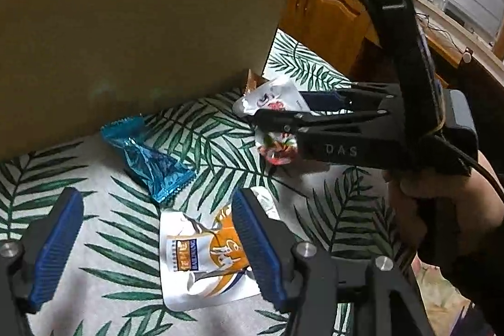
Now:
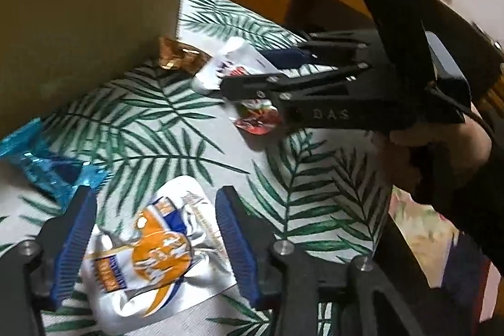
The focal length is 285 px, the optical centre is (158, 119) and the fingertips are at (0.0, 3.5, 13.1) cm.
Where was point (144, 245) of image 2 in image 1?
[223, 235]
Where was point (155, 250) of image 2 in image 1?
[231, 240]
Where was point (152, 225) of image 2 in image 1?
[228, 220]
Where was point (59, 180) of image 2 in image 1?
[155, 170]
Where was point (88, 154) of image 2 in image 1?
[179, 154]
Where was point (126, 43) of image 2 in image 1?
[221, 69]
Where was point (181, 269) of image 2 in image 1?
[245, 262]
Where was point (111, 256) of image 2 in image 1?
[192, 239]
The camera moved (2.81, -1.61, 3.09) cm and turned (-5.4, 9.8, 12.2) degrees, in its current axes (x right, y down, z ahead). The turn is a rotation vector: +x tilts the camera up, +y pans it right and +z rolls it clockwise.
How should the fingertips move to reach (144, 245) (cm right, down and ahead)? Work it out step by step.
Same point in image 1: (223, 235)
Lens distortion: noticeable, but triangulation still works here
Without the rotation = (223, 235) rotated by (5.4, -9.8, -12.2) degrees = (191, 192)
Parallax in y = 192 - 245 = -53 px
Pixels from centre = 192 - 119 = 73 px
Depth = (focal length * move down - pixels from centre * move ahead) / parallax = (285 * (-1.61) - 73 * 3.09) / (-53) = (-458.85 - 225.57) / (-53) = -684.42 / (-53) = 12.9 cm
Right of the camera ≈ -0.7 cm
Down from the camera ≈ 6.2 cm
Offset = (right, down, depth) - fingertips = (-0.7, 6.2, 12.9) - (0.0, 3.5, 13.1) = (-0.7, 2.7, -0.2) cm
If I closed now, would that point be between the fingertips? no
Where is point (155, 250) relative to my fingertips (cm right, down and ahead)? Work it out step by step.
Same point in image 1: (231, 240)
Lens distortion: noticeable, but triangulation still works here
Without the rotation = (231, 240) rotated by (5.4, -9.8, -12.2) degrees = (199, 194)
Parallax in y = 194 - 250 = -56 px
Pixels from centre = 194 - 119 = 75 px
Depth = (focal length * move down - pixels from centre * move ahead) / parallax = (285 * (-1.61) - 75 * 3.09) / (-56) = (-458.85 - 231.75) / (-56) = -690.6 / (-56) = 12.3 cm
Right of the camera ≈ -0.2 cm
Down from the camera ≈ 6.1 cm
Offset = (right, down, depth) - fingertips = (-0.2, 6.1, 12.3) - (0.0, 3.5, 13.1) = (-0.2, 2.6, -0.8) cm
If I closed now, would that point be between the fingertips? no
